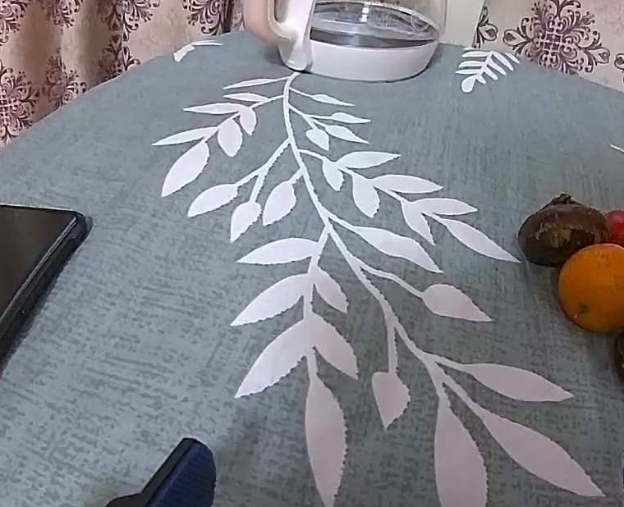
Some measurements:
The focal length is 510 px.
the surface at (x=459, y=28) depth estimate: 552 mm
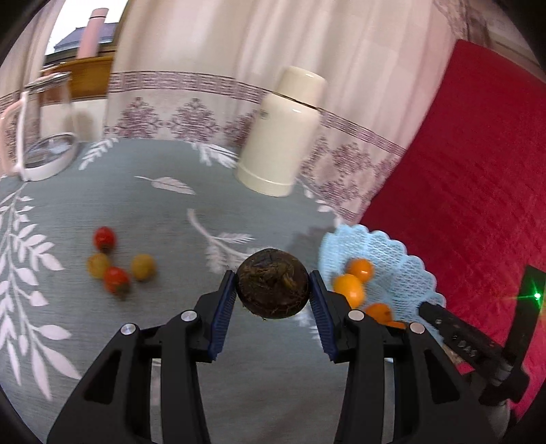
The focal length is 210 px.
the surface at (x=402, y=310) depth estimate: 250 mm
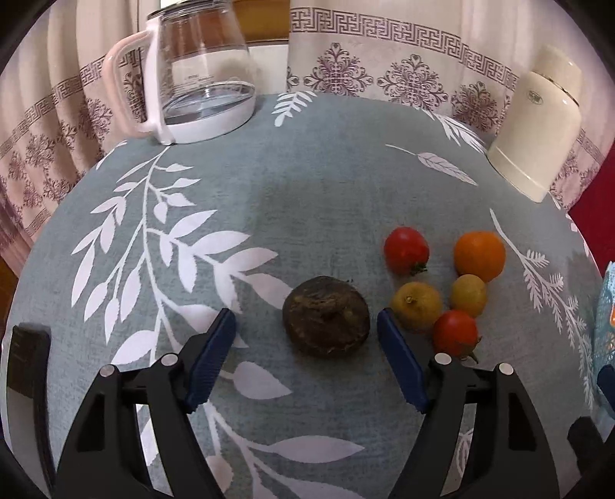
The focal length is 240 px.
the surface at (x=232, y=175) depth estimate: 191 mm
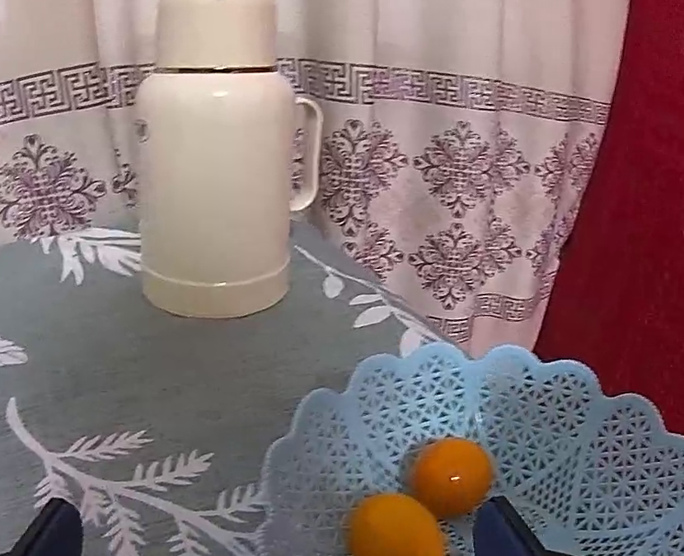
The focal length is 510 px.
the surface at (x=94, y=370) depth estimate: 294 mm
